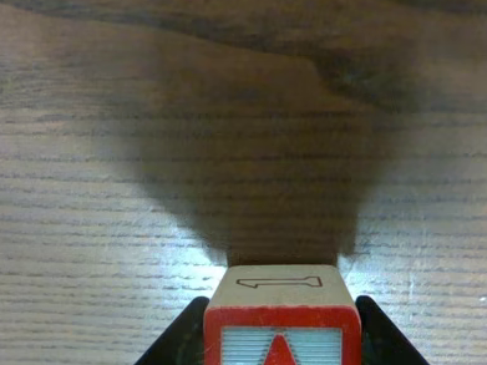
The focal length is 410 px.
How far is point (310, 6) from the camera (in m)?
0.08
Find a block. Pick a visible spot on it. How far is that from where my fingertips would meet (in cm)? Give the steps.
Where the fingertips would meet: pixel (270, 322), depth ≈ 9.5 cm
Block: pixel (280, 328), depth ≈ 7.6 cm
Ahead = object depth - fingertip depth = 7.6 - 9.5 = -1.9 cm
Right of the fingertips ≈ 0.2 cm
Down from the fingertips ≈ -0.6 cm
Distance = √(ahead² + right² + down²) = √((-1.9)² + 0.2² + (-0.6)²) = 2.0 cm
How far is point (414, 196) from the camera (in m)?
0.10
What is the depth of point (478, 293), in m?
0.11
